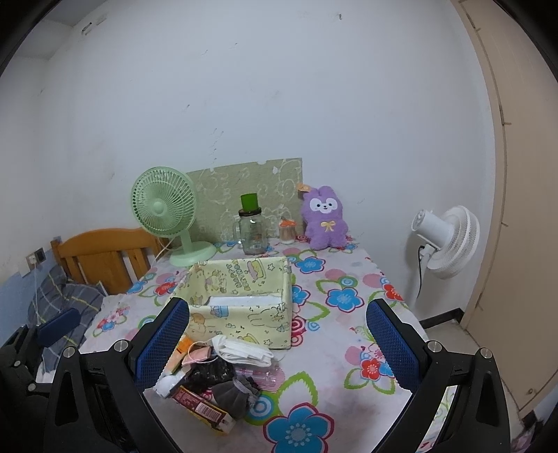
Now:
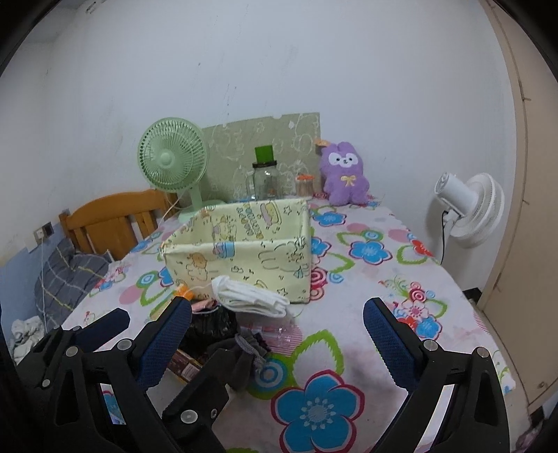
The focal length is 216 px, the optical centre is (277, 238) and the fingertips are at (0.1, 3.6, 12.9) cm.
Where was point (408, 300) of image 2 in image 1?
[374, 344]
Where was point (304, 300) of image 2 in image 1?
[286, 347]
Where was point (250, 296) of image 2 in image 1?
[243, 352]
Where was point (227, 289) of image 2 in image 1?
[225, 347]
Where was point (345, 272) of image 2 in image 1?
[321, 320]
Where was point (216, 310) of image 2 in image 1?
[216, 360]
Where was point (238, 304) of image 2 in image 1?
[234, 357]
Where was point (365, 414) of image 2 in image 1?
[334, 434]
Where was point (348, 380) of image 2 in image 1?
[321, 410]
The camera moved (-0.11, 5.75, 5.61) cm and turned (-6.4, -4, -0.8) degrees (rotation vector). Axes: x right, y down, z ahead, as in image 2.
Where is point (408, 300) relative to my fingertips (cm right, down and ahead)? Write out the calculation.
In image 1: (374, 344)
Lens distortion: too large to triangulate
Depth by eye ≈ 24.5 cm
Right of the camera ≈ 17.8 cm
Down from the camera ≈ 8.4 cm
Offset = (right, down, depth) - fingertips = (17.8, 8.4, 24.5) - (0.1, 3.6, 12.9) = (17.7, 4.8, 11.6) cm
Between the fingers? no
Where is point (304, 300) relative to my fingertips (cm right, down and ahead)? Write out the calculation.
In image 1: (286, 347)
Lens distortion: too large to triangulate
Depth by eye ≈ 27.0 cm
Right of the camera ≈ 3.5 cm
Down from the camera ≈ 8.0 cm
Offset = (right, down, depth) - fingertips = (3.5, 8.0, 27.0) - (0.1, 3.6, 12.9) = (3.4, 4.4, 14.1) cm
Between the fingers? no
